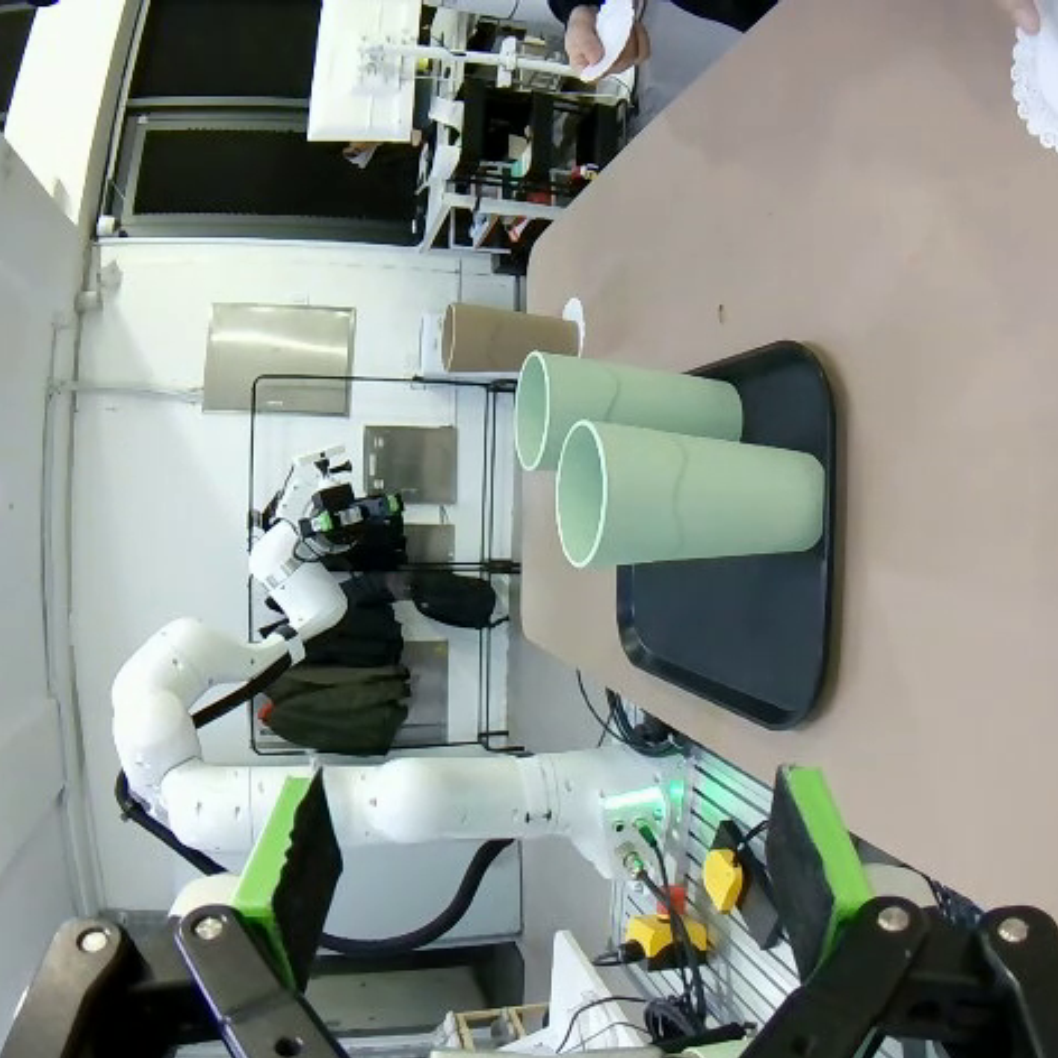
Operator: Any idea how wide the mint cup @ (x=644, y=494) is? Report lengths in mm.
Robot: 72
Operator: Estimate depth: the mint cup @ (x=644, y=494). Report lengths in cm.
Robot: 44.4
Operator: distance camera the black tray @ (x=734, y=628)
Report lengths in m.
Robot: 0.613
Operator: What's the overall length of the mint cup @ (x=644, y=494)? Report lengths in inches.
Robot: 6.7
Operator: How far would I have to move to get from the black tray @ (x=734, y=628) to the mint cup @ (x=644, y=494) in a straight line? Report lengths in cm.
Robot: 21.2
